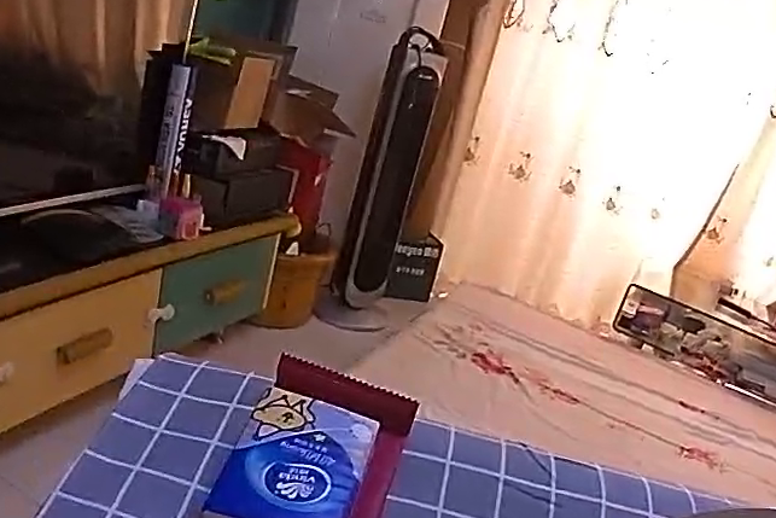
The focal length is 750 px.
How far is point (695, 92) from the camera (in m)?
2.404
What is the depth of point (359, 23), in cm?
224.5
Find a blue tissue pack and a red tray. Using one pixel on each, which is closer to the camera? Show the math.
Blue tissue pack: at (280, 498), depth ~ 27.7 cm
Red tray: at (307, 378), depth ~ 35.1 cm
Comparison: 27.7 < 35.1
Answer: blue tissue pack
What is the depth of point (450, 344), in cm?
203.6
